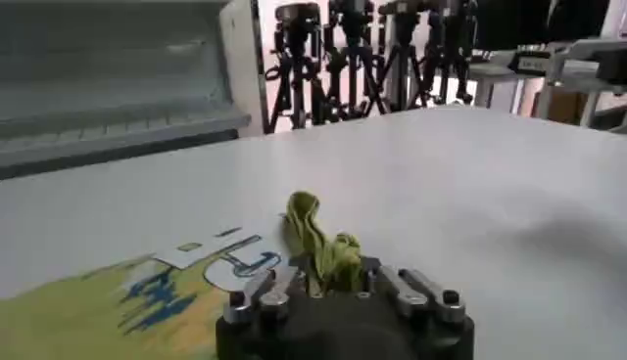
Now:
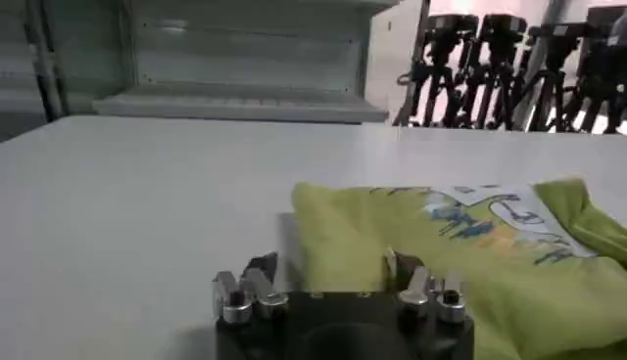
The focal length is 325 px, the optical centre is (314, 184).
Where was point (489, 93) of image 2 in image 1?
[353, 75]
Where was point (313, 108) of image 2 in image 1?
[167, 125]
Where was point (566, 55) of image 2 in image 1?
[412, 29]
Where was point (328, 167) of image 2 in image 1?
[102, 228]
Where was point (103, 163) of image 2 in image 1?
out of view
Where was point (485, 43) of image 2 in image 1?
[338, 27]
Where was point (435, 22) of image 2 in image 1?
[283, 13]
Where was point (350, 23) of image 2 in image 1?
[197, 24]
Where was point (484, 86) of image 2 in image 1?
[347, 69]
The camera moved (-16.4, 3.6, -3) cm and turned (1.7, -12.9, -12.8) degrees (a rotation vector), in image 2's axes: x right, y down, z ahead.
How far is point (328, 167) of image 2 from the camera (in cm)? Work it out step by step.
Match in image 1: (102, 228)
Lens distortion: small
Without the rotation = (102, 228) rotated by (-1.7, 12.9, 12.8) degrees = (189, 197)
Disparity in x = 189 - 328 = -139 px
Pixels from centre = 189 - 314 = -125 px
Depth = (focal length · move right - pixels from centre · move ahead) / disparity = (325 · (-16.4) - (-125) · (-3)) / (-139) = (-5330 - 375) / (-139) = -5705 / (-139) = 41.0 cm
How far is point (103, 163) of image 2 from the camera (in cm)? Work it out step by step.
Match in image 1: out of view, so can't triangulate
Depth by eye ≈ 36.1 cm
